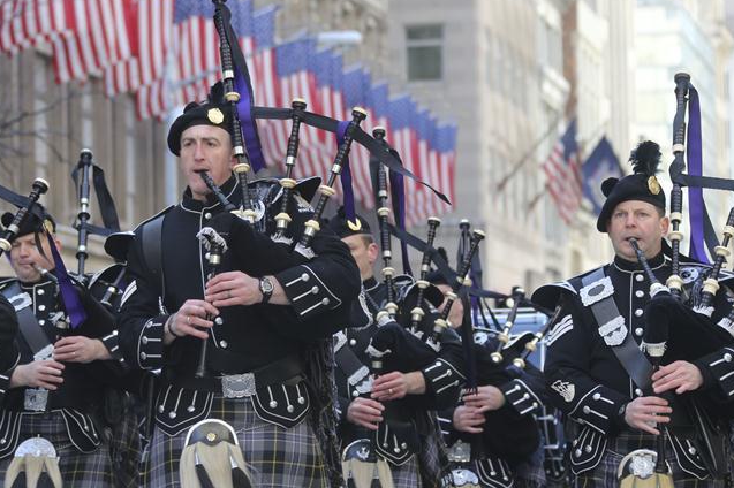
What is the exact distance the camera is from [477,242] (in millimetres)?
12841

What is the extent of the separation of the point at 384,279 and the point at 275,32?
28770 mm

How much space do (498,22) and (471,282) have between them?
167ft

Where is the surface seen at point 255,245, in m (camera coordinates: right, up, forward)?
(-0.42, -0.01, 9.16)

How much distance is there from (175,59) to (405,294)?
63.3ft

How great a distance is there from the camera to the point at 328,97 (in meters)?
37.7

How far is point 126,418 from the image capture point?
12.0m

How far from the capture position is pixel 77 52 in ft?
99.3

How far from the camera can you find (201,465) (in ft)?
29.3

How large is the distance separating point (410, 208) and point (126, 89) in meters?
13.2

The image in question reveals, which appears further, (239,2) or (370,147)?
(239,2)

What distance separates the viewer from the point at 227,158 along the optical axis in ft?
31.2

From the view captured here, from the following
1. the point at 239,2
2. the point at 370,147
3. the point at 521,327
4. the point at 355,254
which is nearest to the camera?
the point at 370,147

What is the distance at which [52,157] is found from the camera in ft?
112

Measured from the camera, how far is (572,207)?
5060 centimetres

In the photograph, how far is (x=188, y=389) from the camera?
9249 millimetres

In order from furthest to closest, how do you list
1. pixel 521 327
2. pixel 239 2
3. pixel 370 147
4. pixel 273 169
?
pixel 273 169, pixel 239 2, pixel 521 327, pixel 370 147

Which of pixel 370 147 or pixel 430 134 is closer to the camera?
pixel 370 147

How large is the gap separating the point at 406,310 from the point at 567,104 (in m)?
64.8

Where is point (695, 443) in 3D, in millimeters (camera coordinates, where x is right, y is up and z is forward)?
(1382, -841, 10421)

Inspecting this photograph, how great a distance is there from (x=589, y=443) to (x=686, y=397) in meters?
0.47

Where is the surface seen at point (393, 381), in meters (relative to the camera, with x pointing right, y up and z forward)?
(0.12, -0.65, 11.61)

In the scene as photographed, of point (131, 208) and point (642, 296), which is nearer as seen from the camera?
point (642, 296)
